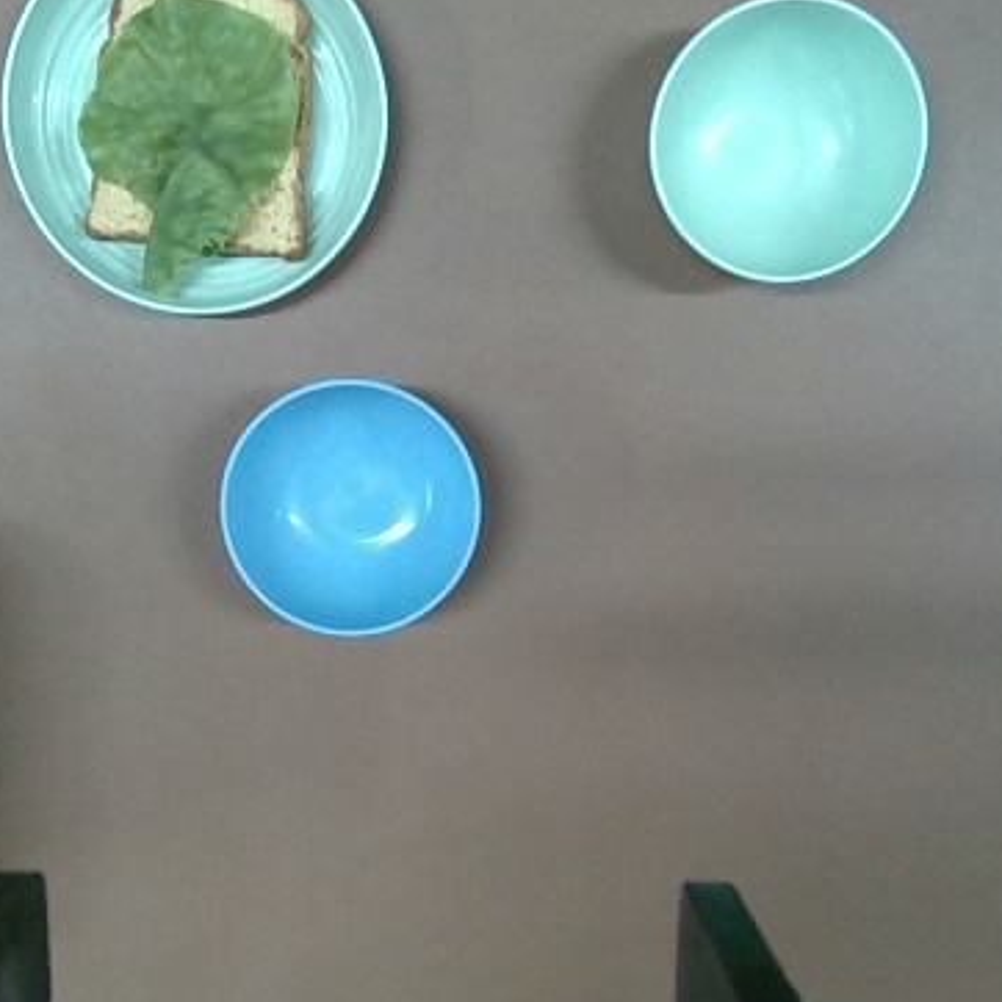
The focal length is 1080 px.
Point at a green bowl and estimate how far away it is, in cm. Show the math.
Location: (790, 120)
Edges: (651, 137), (925, 137)
Span in pixels = 925 - 651 = 274 px
Actual span ≈ 13.3 cm
Distance = focal length * actual span / span in pixels = 1080 * 13.3 / 274 = 52.4 cm
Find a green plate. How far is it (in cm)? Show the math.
Location: (56, 40)
Edges: (4, 112), (386, 112)
Span in pixels = 386 - 4 = 382 px
Actual span ≈ 19.8 cm
Distance = focal length * actual span / span in pixels = 1080 * 19.8 / 382 = 56.0 cm
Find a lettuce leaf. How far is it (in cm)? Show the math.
Location: (192, 109)
Edges: (101, 67), (257, 196)
Span in pixels = sqrt((257 - 101)^2 + (196 - 67)^2) = 202 px
Actual span ≈ 10.3 cm
Distance = focal length * actual span / span in pixels = 1080 * 10.3 / 202 = 55.1 cm
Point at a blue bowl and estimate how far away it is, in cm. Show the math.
Location: (352, 507)
Edges: (222, 507), (480, 507)
Span in pixels = 480 - 222 = 258 px
Actual span ≈ 13.7 cm
Distance = focal length * actual span / span in pixels = 1080 * 13.7 / 258 = 57.3 cm
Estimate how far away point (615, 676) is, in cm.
62.7
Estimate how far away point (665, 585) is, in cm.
61.7
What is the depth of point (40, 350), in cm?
59.8
